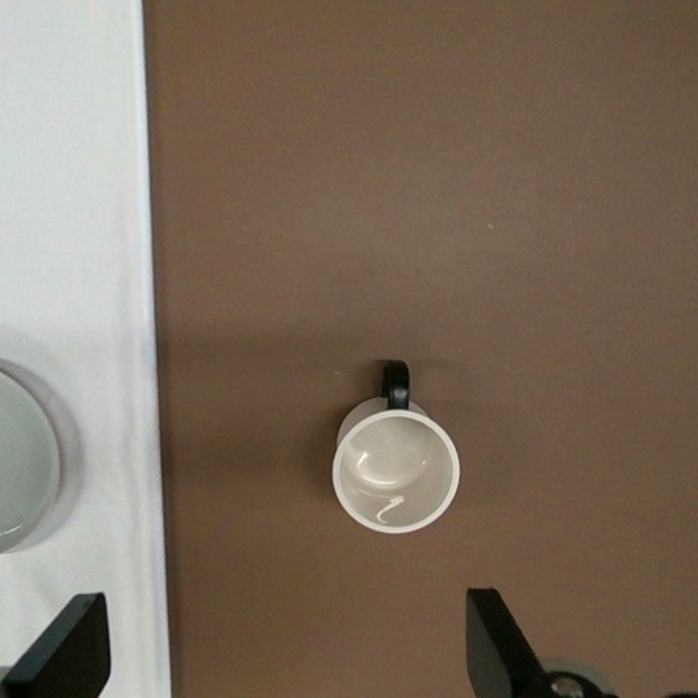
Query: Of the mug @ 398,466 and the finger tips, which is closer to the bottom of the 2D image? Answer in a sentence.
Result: The finger tips are closer to the bottom edge than the mug @ 398,466.
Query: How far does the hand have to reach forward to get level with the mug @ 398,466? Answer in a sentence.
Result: Projected onto the approach axis, the distance from the fingertips to the mug @ 398,466 comes to 370 millimetres.
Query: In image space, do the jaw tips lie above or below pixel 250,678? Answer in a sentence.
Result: The jaw tips appear above pixel 250,678 in the camera image.
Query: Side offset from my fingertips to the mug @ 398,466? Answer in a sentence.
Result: The lateral move that lines the hand up with the mug @ 398,466 is 77 millimetres to the right.
